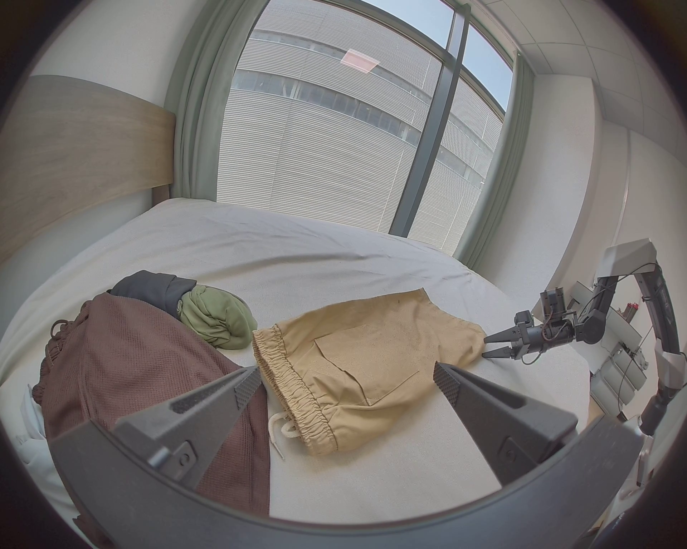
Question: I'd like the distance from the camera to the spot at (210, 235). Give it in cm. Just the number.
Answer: 50.3

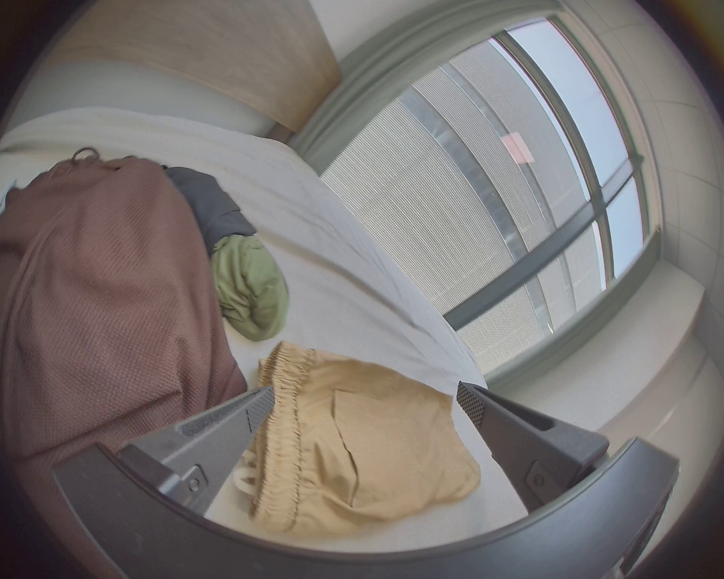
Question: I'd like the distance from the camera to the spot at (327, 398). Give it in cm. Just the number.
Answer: 18.2

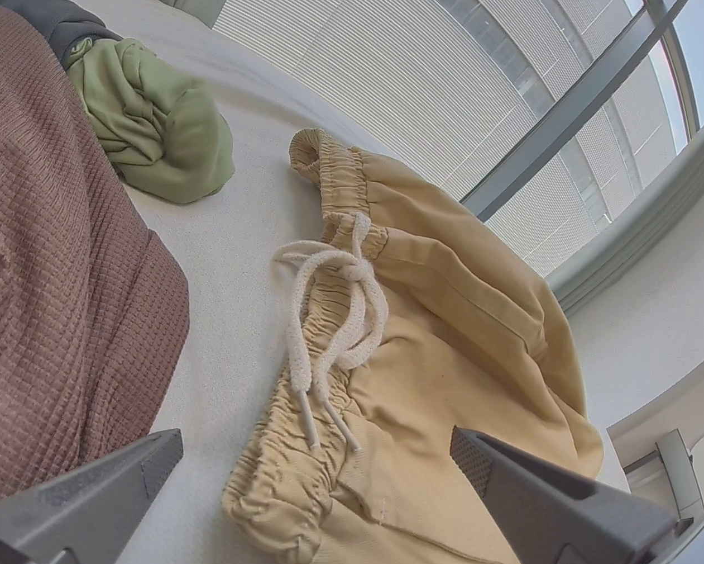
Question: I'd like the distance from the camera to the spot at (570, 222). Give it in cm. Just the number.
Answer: 144.3

